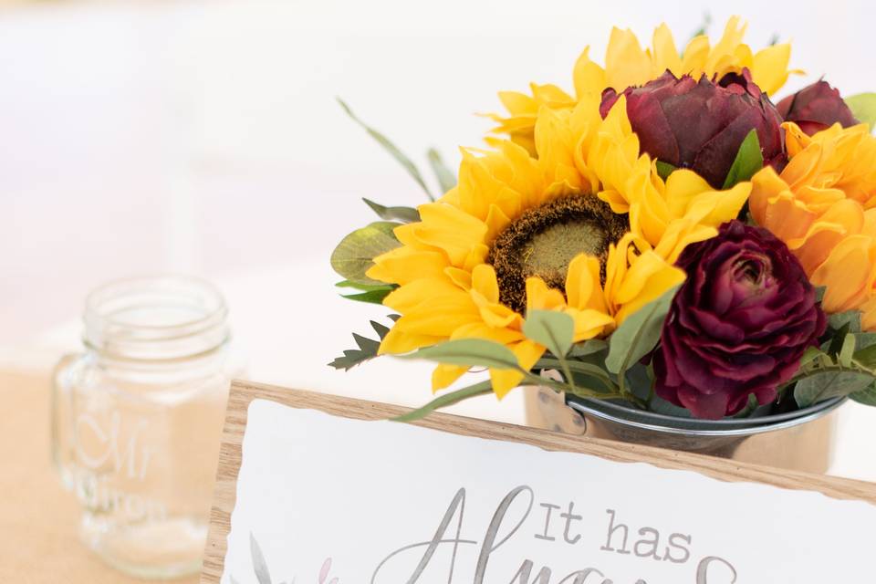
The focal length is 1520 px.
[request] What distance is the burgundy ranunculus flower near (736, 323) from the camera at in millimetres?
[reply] 498 millimetres
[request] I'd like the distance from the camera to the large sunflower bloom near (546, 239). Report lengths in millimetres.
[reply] 545 millimetres
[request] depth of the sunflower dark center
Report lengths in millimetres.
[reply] 543 millimetres
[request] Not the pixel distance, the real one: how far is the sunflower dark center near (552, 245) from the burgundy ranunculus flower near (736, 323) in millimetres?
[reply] 77 millimetres
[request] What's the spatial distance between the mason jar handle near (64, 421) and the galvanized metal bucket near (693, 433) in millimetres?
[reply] 339 millimetres
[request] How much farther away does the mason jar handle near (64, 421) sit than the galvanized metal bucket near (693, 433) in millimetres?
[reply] 199 millimetres
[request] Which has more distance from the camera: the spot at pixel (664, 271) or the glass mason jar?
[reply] the glass mason jar
